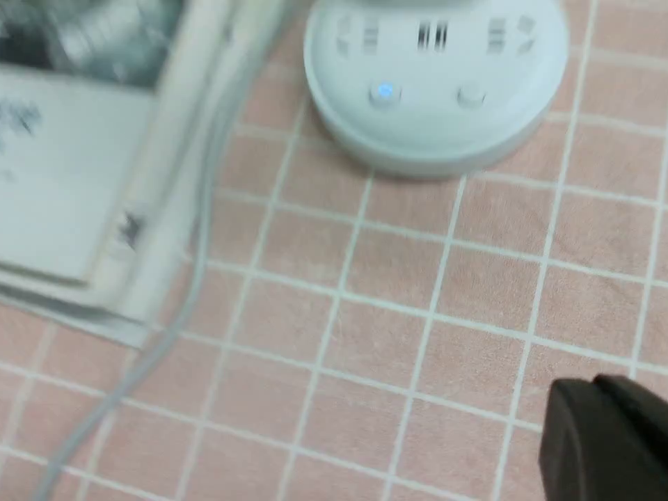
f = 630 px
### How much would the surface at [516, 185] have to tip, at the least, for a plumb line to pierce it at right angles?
Approx. 0°.

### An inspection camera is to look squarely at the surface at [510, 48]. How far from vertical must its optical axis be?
Approx. 2°.

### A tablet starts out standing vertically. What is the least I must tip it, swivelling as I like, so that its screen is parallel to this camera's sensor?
Approx. 72°.

